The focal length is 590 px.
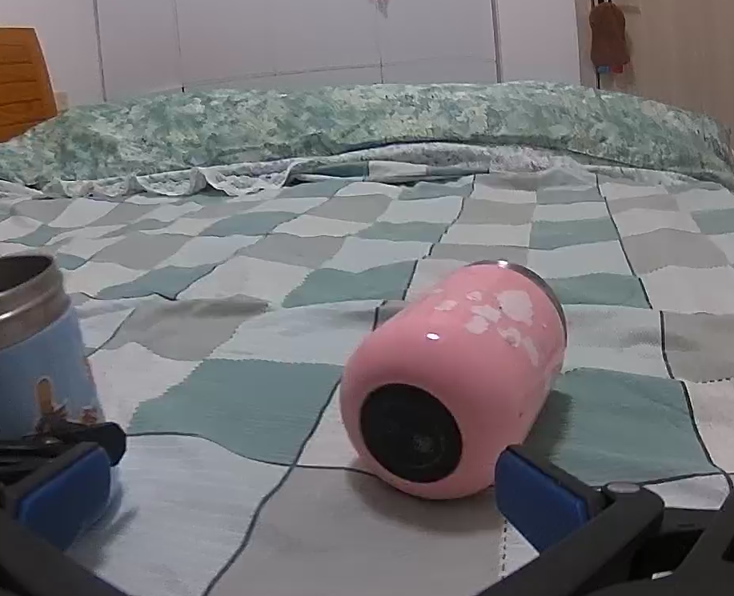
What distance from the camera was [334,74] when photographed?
2161mm

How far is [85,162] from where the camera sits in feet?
3.972

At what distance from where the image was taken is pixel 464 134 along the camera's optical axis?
3.204ft

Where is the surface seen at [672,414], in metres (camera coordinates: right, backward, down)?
(0.159, -0.275, 0.059)

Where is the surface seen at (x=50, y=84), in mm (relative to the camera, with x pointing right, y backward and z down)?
(-1221, -1995, -853)

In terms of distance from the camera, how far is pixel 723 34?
5.698 ft

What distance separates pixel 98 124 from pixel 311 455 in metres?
1.270

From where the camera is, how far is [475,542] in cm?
21.4

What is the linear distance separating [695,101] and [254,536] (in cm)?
220.9

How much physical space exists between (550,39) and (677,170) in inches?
48.88

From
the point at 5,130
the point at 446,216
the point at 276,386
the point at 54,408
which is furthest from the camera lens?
the point at 5,130

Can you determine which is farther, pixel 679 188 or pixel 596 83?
pixel 596 83

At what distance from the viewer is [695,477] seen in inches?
8.78

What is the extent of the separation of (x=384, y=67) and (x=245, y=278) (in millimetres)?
1783

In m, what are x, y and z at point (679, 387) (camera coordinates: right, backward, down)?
(0.172, -0.292, 0.047)

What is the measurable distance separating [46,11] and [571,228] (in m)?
2.342

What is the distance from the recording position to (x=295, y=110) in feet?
3.749

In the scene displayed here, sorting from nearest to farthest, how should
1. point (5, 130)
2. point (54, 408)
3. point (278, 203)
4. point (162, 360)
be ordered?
point (54, 408) → point (162, 360) → point (278, 203) → point (5, 130)

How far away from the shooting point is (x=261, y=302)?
47.6 centimetres

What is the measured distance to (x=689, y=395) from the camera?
284mm

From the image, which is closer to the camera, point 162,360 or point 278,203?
point 162,360

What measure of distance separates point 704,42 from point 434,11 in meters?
1.016

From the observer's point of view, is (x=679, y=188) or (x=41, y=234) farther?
(x=41, y=234)
